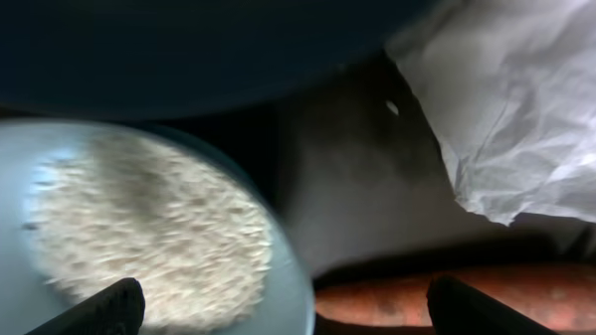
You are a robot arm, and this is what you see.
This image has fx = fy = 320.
[request] If the white rice were shoved to the left across the picture, would it head toward the edge or the middle?
[reply] The edge.
[request] If the wrist turned the camera toward the pale blue-white bowl at column 13, row 303, would it be turning left or right?
[reply] Left.
[request] Would the centre of the photo get closer to the pale blue-white bowl at column 13, row 303 if the pale blue-white bowl at column 13, row 303 were nudged slightly rightward?
[reply] Yes.
